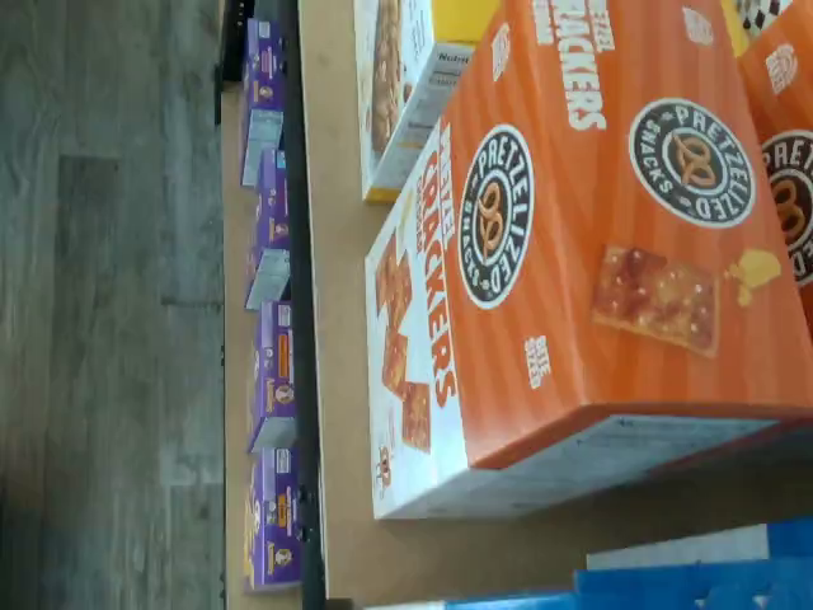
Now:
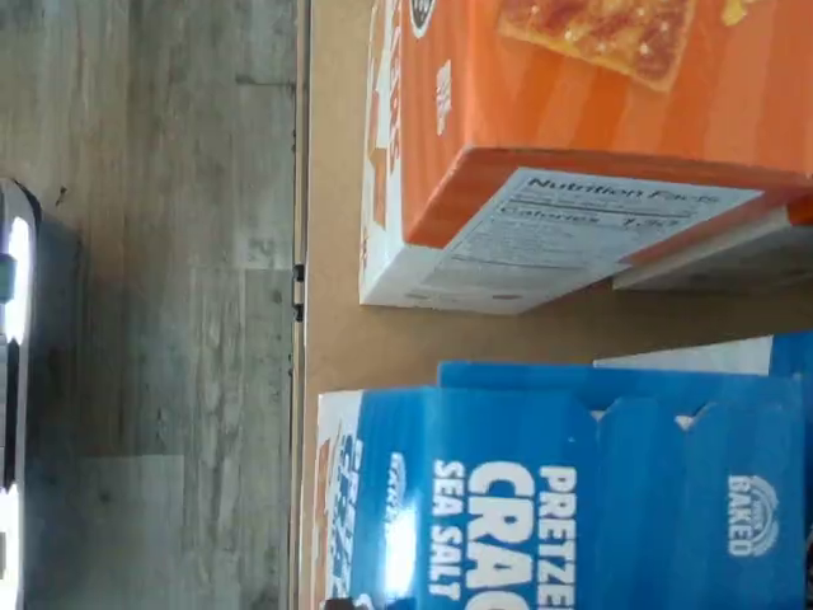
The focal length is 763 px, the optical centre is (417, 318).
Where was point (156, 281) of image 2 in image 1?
[77, 508]
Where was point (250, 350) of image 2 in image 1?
[178, 574]
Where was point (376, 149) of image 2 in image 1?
[405, 382]
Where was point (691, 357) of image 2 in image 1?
[692, 547]
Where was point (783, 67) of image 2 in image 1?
[782, 333]
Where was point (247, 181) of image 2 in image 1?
[173, 398]
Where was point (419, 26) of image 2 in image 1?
[485, 300]
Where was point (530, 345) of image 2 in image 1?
[530, 546]
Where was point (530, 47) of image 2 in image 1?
[617, 331]
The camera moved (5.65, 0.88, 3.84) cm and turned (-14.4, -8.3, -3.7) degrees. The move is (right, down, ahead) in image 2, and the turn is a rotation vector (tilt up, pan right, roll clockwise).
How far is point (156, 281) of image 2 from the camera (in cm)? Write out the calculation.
In image 1: (77, 508)
Lens distortion: small
Without the rotation = (77, 508) rotated by (14.4, 8.3, 3.7) degrees = (205, 291)
Parallax in x = 205 - 156 = 49 px
Pixels from centre = 205 - 417 = -212 px
Depth = (focal length * move right - pixels from centre * move ahead) / parallax = (763 * 5.65 - (-212) * 3.84) / 49 = (4310.95 - (-814.08)) / 49 = 5125.03 / 49 = 104.6 cm
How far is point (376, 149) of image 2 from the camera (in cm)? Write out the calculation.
In image 1: (405, 382)
Lens distortion: small
Without the rotation = (405, 382) rotated by (14.4, 8.3, 3.7) degrees = (519, 191)
Parallax in x = 519 - 376 = 143 px
Pixels from centre = 519 - 417 = 102 px
Depth = (focal length * move right - pixels from centre * move ahead) / parallax = (763 * 5.65 - 102 * 3.84) / 143 = (4310.95 - 391.68) / 143 = 3919.27 / 143 = 27.4 cm
